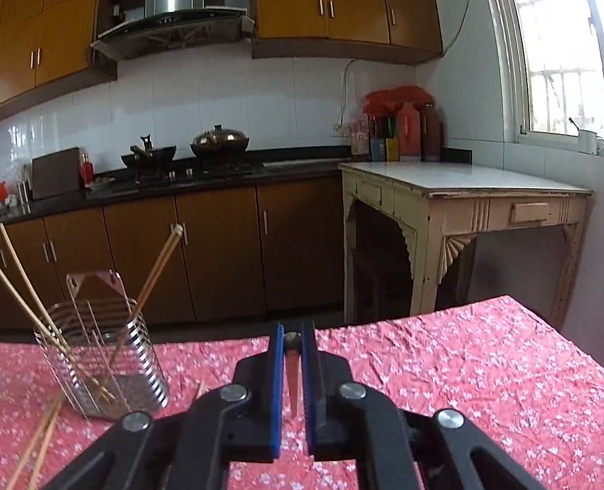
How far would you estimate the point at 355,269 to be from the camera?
138.5 cm

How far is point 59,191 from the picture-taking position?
5.195ft

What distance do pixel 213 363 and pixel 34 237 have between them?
1.510 metres

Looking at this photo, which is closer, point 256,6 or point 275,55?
point 256,6

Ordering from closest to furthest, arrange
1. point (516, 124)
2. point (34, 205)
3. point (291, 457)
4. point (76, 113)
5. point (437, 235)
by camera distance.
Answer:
1. point (291, 457)
2. point (437, 235)
3. point (516, 124)
4. point (34, 205)
5. point (76, 113)

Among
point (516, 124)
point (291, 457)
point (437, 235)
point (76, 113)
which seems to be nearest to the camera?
point (291, 457)

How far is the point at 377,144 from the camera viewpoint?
1.812 metres

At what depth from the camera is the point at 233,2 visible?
1.540 meters

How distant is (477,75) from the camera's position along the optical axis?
132.0 cm

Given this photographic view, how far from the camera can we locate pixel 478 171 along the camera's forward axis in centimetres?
108.5

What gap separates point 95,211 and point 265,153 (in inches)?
41.28

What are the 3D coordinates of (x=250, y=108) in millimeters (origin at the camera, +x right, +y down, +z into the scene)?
(-308, -835, 1786)

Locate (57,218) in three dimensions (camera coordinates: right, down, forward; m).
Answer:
(-1.206, -0.140, 1.221)

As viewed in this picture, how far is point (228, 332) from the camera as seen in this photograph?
1.526m

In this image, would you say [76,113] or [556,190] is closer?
[556,190]

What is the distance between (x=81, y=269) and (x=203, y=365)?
4.416ft

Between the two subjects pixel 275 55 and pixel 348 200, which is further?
pixel 275 55

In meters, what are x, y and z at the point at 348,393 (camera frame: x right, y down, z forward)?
(0.013, 0.039, 0.077)

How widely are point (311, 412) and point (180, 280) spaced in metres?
1.510

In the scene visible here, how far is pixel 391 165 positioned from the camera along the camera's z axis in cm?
124.8

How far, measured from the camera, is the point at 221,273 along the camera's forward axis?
1.486 m

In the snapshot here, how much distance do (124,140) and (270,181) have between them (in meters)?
1.070

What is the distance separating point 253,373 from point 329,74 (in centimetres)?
206.1
